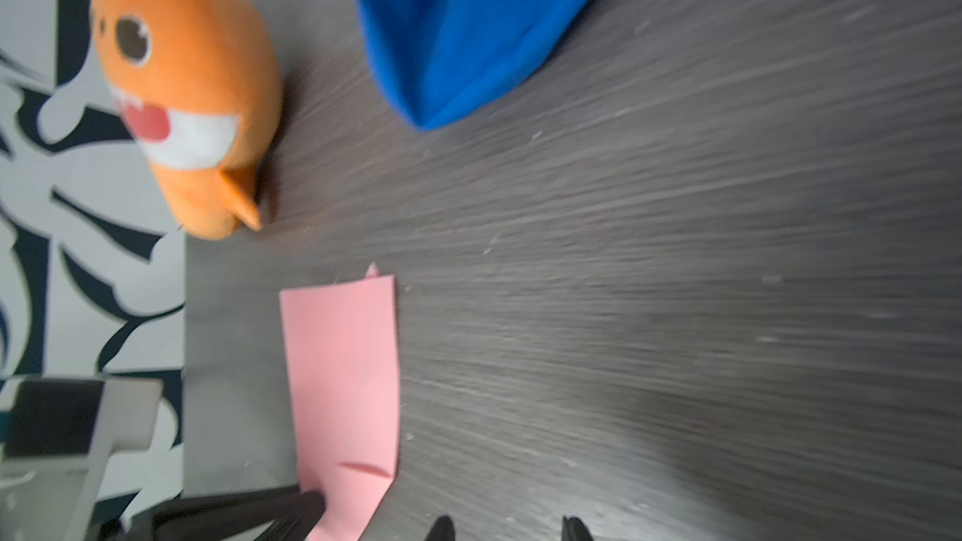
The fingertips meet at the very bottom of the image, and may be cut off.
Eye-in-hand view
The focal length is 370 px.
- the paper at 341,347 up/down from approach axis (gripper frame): 30 millimeters down
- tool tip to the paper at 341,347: 177 millimeters
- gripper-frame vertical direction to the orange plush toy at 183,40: up
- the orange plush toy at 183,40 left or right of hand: left
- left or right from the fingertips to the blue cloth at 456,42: left
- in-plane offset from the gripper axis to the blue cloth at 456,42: 17 millimeters to the left, 111 millimeters up
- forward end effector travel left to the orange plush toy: 201 millimeters
